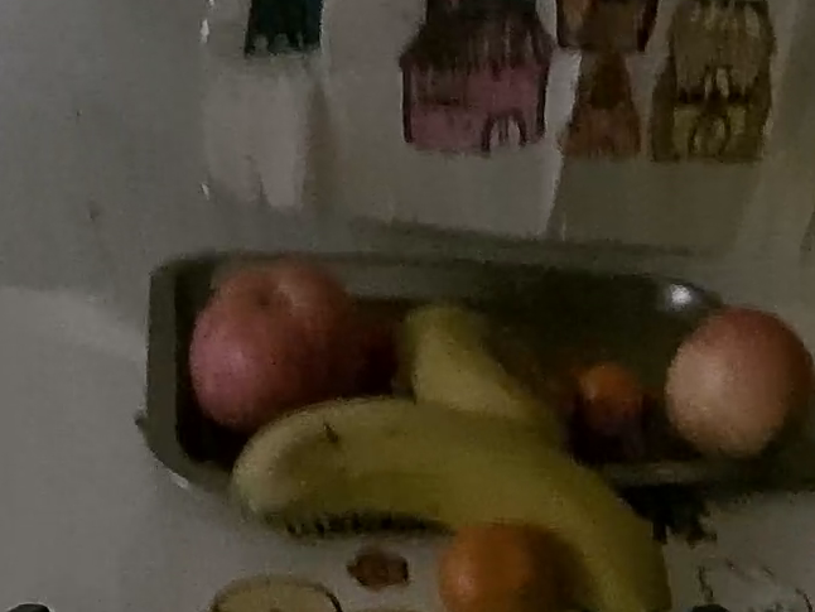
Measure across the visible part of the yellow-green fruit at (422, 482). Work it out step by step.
Real span ≈ 13.0 cm
Edge pixels: (258, 434), (660, 552)
Span in the image = √((660 - 258)² + (552 - 434)²) = 419 px
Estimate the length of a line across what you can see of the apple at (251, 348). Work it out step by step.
Real span ≈ 6.6 cm
Edge pixels: (189, 373), (357, 308)
Span in the image = √((357 - 189)² + (373 - 308)²) = 180 px
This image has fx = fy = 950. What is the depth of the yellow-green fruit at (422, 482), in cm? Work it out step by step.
Depth = focal length · real span / span in the image = 950 · 13.0 / 419 = 29.5 cm
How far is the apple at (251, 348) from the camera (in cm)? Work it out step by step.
Depth = focal length · real span / span in the image = 950 · 6.6 / 180 = 34.8 cm
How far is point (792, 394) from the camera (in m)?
0.34
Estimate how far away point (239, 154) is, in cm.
44.1
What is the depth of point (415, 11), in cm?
44.1
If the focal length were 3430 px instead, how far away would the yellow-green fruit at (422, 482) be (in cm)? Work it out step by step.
Depth = focal length · real span / span in the image = 3430 · 13.0 / 419 = 106.4 cm
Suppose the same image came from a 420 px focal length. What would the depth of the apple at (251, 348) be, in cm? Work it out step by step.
Depth = focal length · real span / span in the image = 420 · 6.6 / 180 = 15.4 cm
